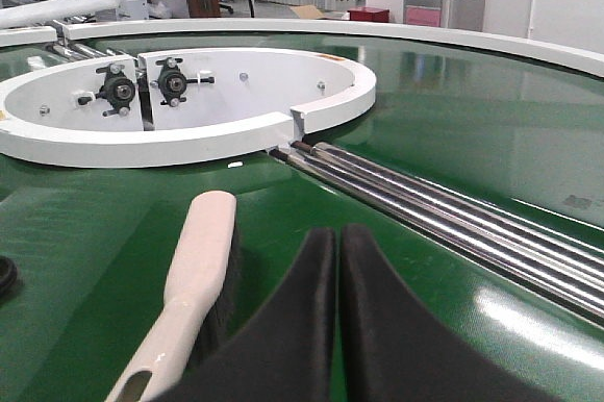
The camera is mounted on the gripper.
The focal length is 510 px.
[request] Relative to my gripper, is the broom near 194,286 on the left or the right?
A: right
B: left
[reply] B: left
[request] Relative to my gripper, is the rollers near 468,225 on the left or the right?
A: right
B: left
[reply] A: right
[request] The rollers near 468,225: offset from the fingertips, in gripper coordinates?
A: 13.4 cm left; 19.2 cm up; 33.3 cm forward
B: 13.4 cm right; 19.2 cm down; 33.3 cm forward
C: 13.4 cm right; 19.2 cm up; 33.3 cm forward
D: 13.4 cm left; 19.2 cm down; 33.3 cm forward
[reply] B: 13.4 cm right; 19.2 cm down; 33.3 cm forward
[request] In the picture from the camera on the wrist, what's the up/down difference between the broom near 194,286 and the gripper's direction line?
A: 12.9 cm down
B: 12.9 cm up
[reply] A: 12.9 cm down
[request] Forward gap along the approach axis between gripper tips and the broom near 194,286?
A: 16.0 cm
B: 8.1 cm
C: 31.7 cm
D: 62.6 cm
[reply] A: 16.0 cm
